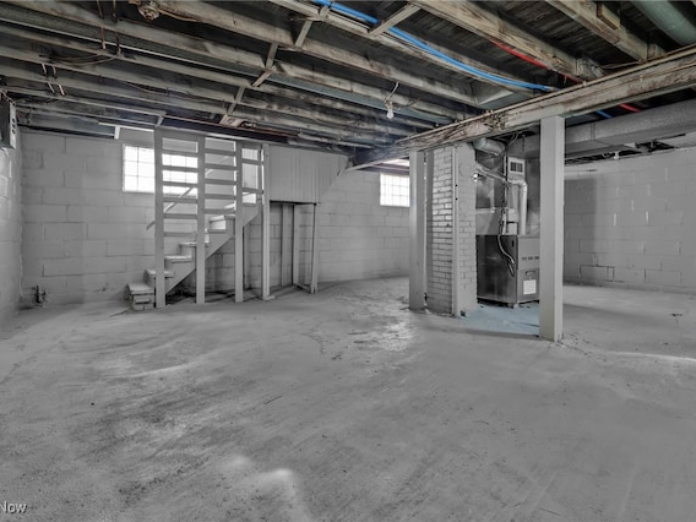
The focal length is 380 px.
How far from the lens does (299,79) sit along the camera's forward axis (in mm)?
3217

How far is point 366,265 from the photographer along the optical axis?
811 cm

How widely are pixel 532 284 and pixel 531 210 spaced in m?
1.33

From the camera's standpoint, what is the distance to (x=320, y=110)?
4.34 m

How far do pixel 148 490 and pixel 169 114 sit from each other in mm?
4160

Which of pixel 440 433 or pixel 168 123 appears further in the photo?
pixel 168 123

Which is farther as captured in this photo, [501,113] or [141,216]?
[141,216]

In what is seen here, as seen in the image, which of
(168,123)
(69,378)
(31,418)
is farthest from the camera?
(168,123)

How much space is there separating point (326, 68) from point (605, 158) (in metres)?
6.04

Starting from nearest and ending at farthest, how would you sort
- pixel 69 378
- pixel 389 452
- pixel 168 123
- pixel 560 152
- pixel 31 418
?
pixel 389 452, pixel 31 418, pixel 69 378, pixel 560 152, pixel 168 123

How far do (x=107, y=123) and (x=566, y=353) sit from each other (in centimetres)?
556

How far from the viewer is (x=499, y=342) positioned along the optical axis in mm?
3570

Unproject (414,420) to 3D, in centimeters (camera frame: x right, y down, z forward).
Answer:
(37, 88, 208)

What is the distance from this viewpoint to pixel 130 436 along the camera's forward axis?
1908 mm

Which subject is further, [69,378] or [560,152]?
[560,152]

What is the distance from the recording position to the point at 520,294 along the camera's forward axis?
519 cm

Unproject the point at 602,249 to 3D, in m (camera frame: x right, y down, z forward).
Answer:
(4.80, -0.22, 7.06)

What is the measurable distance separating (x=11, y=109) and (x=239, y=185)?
8.22 ft

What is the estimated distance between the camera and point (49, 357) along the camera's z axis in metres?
3.10

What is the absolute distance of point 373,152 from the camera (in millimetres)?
5868

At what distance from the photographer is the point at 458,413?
2.16 metres

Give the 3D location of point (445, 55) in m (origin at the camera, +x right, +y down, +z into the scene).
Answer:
(0.73, -1.55, 2.82)

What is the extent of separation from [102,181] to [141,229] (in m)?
0.81
